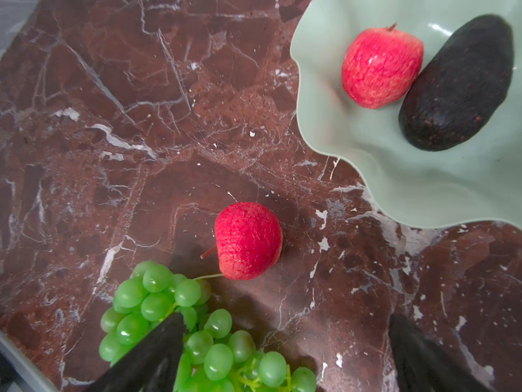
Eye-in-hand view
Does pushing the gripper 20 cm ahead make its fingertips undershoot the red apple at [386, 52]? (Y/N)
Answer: N
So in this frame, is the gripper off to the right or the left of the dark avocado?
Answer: left
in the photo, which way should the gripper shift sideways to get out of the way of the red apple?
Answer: left
